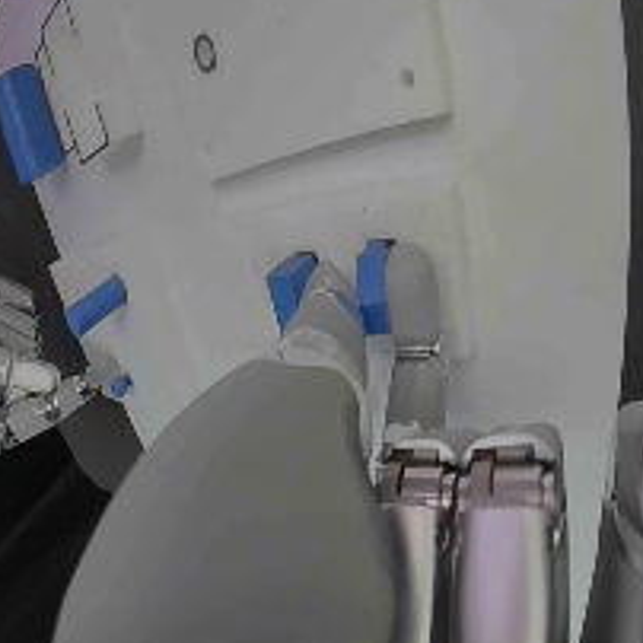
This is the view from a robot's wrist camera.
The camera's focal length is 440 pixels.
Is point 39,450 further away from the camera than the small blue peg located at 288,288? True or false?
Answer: true
